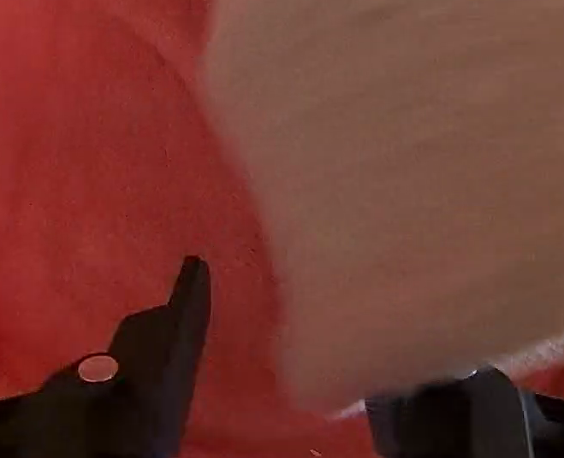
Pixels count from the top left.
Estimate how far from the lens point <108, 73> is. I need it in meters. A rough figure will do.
0.17
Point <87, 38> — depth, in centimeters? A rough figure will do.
18
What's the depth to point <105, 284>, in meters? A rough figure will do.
0.15
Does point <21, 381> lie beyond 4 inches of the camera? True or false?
True
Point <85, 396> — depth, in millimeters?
76
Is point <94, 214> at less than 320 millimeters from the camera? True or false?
True
